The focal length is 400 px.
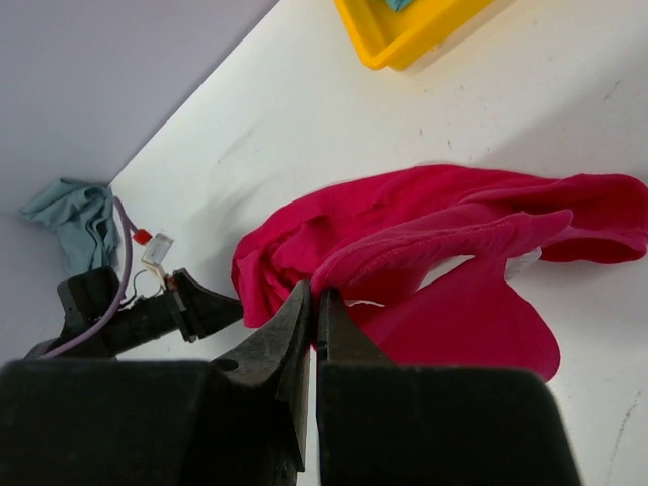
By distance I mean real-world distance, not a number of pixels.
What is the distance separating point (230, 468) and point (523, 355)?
0.226 meters

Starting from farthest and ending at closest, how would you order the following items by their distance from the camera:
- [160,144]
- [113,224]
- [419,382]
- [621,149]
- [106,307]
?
[113,224], [160,144], [106,307], [621,149], [419,382]

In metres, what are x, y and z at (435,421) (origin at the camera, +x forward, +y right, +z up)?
(0.031, 0.008, -0.014)

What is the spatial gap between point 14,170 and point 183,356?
0.465m

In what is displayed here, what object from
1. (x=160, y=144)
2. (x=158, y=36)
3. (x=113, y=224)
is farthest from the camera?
(x=113, y=224)

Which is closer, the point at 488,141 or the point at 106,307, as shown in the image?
the point at 488,141

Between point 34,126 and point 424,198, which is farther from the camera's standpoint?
point 34,126

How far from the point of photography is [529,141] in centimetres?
38.9

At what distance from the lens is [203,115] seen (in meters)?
0.680

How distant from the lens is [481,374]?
1.31 inches

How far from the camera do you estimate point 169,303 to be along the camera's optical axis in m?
0.536

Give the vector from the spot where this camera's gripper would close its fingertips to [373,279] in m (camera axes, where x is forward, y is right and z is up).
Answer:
(0.002, 0.021, 0.004)

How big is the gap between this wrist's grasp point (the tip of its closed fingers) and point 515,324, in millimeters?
140

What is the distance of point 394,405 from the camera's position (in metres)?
0.032

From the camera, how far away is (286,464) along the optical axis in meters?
0.074

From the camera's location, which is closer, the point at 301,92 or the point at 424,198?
the point at 424,198

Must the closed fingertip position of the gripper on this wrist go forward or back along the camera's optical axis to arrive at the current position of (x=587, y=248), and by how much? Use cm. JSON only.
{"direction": "forward", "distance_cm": 19.4}

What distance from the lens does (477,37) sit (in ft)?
1.369

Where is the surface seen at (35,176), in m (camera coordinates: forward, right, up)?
(0.762, -0.574, 0.125)

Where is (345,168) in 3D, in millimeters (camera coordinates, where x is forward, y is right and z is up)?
(511, 17, 93)

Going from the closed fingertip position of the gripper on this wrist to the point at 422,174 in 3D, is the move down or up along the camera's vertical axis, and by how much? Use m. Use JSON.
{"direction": "up", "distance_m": 0.092}

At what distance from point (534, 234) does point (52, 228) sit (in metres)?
1.008

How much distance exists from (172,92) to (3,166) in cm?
33.7

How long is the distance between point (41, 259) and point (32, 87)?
0.436 metres

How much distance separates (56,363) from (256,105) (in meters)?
0.618

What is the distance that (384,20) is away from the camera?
0.466 metres

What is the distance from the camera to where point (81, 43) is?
0.541 metres
